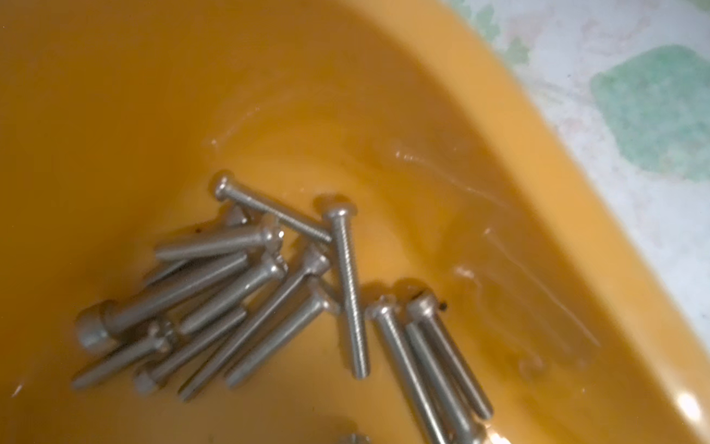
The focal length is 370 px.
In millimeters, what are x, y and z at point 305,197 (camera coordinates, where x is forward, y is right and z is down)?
(98, -13, -5)

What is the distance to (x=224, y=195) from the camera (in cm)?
9.6

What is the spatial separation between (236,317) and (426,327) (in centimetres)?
5.1

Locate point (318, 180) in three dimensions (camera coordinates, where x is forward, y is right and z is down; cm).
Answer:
(9.8, -1.0, -0.9)

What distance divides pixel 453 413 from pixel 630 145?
79 mm

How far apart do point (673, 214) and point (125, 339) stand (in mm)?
149

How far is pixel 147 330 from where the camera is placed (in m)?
0.099

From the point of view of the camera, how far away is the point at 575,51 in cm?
9.9

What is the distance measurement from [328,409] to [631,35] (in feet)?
0.394

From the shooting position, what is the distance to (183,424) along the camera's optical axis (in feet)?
0.328

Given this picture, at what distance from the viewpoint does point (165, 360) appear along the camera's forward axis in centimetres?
9.9

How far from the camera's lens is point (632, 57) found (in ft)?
0.319

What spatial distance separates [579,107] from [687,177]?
0.104 ft

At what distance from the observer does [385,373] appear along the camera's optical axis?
0.313 feet

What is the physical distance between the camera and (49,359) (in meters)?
0.102

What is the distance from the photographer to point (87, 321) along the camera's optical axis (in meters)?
0.098

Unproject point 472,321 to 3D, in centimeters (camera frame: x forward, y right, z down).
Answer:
(9.5, 3.1, 2.5)
